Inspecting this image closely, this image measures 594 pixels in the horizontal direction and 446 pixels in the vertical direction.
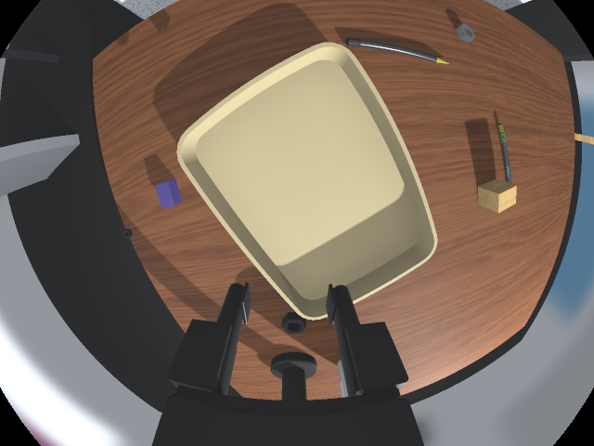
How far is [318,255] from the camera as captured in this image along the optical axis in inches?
10.19

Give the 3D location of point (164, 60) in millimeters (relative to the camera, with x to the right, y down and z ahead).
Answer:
(-161, -197, 167)

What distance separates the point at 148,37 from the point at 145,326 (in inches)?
90.27

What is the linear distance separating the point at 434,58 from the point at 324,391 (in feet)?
2.233

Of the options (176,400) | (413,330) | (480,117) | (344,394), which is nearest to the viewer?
(176,400)

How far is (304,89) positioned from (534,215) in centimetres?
53.0

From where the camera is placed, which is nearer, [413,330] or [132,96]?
[132,96]

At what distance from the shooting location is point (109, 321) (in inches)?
61.70

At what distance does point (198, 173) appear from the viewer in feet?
0.654

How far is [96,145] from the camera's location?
933mm

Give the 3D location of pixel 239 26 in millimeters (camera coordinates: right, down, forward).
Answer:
(-65, -222, 159)

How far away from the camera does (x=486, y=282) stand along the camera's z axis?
0.992 ft

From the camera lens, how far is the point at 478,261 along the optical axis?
0.280 m

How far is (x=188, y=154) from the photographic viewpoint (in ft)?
0.634

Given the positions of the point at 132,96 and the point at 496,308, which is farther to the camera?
the point at 496,308

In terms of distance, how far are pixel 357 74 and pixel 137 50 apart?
283mm

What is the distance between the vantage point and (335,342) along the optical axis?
0.329 metres
